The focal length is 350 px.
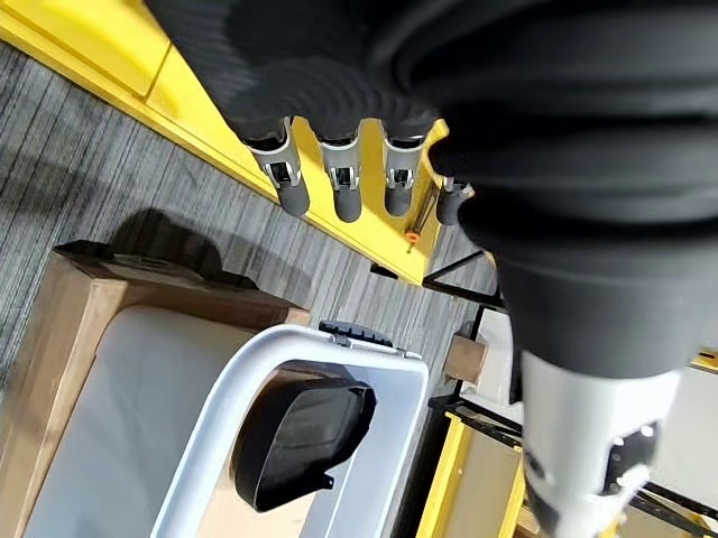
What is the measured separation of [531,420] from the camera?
72 mm

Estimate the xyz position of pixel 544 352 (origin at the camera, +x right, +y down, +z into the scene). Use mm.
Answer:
(32, 12, 65)

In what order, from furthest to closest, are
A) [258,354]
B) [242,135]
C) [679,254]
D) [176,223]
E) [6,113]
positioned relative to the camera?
[176,223]
[6,113]
[258,354]
[242,135]
[679,254]

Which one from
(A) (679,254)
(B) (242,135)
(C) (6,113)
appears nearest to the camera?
(A) (679,254)

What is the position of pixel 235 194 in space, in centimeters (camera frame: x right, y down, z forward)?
(-24.0, -17.3, 64.0)

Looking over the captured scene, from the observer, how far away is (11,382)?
0.48 m

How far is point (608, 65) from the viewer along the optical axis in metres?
0.04

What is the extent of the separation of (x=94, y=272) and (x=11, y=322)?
185 millimetres

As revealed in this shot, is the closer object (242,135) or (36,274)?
(242,135)

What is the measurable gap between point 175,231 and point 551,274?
638mm

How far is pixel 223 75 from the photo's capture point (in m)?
0.08

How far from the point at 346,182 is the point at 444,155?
0.10 meters

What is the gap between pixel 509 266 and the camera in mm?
64

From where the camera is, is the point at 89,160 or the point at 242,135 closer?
the point at 242,135

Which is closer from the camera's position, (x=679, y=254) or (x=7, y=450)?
(x=679, y=254)

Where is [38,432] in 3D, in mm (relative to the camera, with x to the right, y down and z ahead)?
(-378, 164, 403)

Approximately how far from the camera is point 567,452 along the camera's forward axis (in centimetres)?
6.6

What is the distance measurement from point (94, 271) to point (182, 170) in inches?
9.08

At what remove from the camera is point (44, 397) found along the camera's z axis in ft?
1.33

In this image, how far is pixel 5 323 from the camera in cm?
45.8

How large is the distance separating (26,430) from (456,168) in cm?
59.1

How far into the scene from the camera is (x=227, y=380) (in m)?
0.22

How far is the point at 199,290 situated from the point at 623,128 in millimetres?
479
